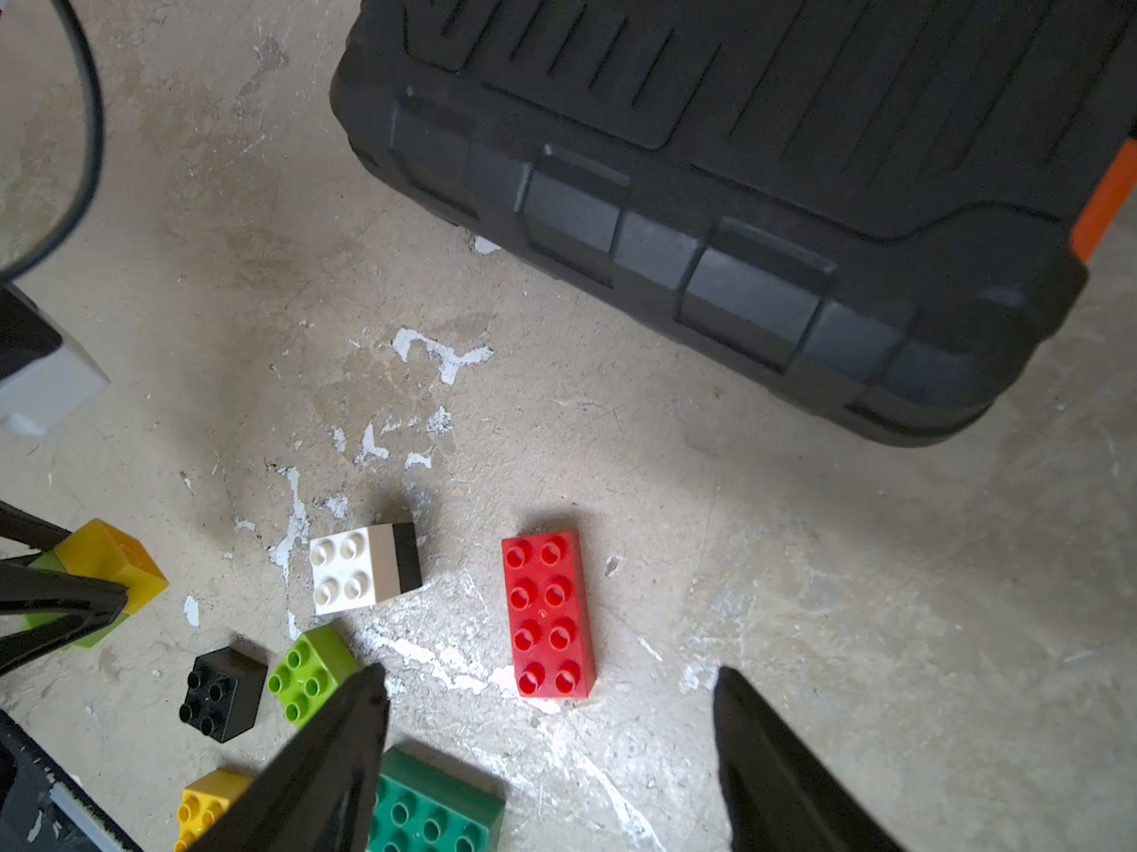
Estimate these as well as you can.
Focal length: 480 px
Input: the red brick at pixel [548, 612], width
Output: 1.4 inches
